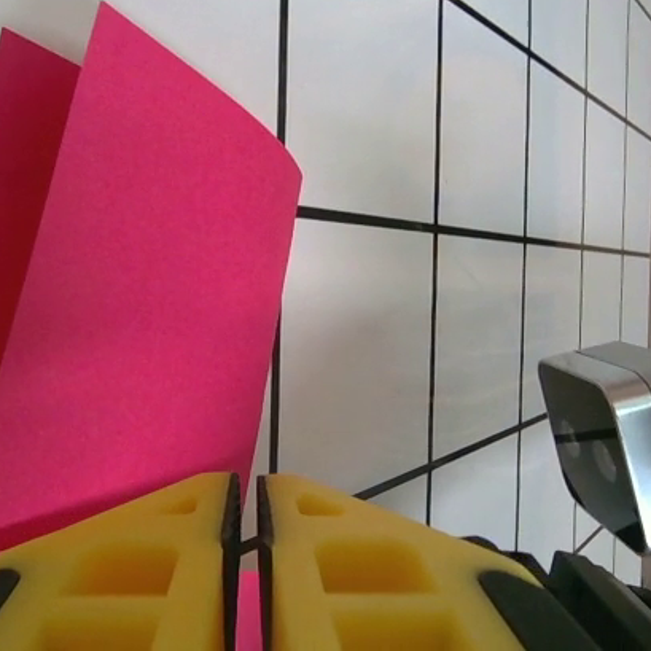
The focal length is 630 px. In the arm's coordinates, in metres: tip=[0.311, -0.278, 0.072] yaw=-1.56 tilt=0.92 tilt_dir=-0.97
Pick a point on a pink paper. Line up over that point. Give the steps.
Pink paper: pixel (128, 392)
Where the gripper would land: (42, 432)
Offset right in the image: about 0.024 m
Offset up in the image: about 0.005 m
Image right, in the arm's axes = (cos(yaw), sin(yaw)) = (cos(-1.56), sin(-1.56)) = (0.011, -1.000)
Image up, in the arm's axes = (-sin(yaw), cos(yaw)) = (1.000, 0.011)
Move = offset right * image right + offset up * image up = 0.024 * (0.011, -1.000) + 0.005 * (1.000, 0.011) = (0.005, -0.024) m
New position = tip + move = (0.311, -0.278) + (0.005, -0.024) = (0.316, -0.302) m
Distance to move = sqrt(0.005^2 + (-0.024)^2) = 0.025 m
Lined up to begin with (within 0.02 m)? 0.025 >= 0.02, so no
